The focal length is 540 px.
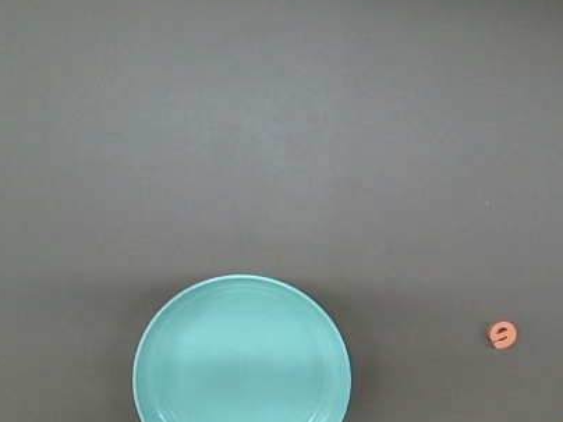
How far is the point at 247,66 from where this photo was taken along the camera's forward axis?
497mm

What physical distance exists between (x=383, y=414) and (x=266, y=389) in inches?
4.62

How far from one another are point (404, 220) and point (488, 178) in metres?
0.087

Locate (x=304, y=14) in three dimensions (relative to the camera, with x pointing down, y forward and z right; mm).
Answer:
(-173, 496, 21)

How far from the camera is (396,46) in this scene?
1.635ft

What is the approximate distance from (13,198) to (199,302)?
19.5 centimetres

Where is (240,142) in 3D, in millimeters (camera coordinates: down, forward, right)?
(-61, 499, -37)

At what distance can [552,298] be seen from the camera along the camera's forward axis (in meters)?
0.507

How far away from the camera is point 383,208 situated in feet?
1.650

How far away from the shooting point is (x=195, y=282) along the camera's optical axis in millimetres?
503

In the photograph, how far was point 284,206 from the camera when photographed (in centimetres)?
50.1

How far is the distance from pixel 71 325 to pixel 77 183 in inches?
5.23

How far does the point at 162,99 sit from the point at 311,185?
0.508ft

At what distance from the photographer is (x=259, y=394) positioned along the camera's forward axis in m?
0.502

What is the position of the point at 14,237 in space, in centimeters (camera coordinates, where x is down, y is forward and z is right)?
(2.5, 49.8, -24.6)

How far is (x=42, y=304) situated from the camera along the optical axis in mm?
500

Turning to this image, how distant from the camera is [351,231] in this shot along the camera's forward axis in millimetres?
503

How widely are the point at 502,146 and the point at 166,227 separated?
319mm
